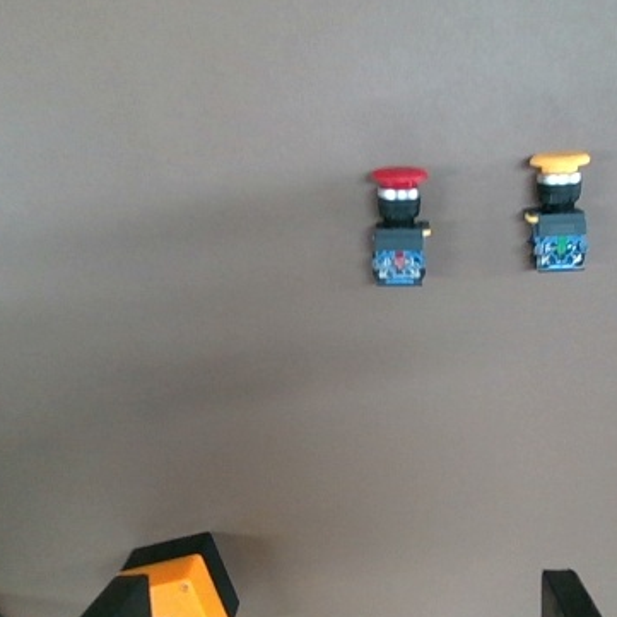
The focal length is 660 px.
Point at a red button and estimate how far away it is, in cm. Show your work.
Pixel: (388, 176)
Edges: (373, 177), (426, 177)
Size in pixels = 426 − 373 = 53 px
Physical size ≈ 3.5 cm
Depth = focal length × physical size / size in pixels = 660 × 3.5 / 53 = 43.6 cm
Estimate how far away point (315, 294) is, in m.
0.484
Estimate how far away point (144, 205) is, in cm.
46.5
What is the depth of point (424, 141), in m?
0.451
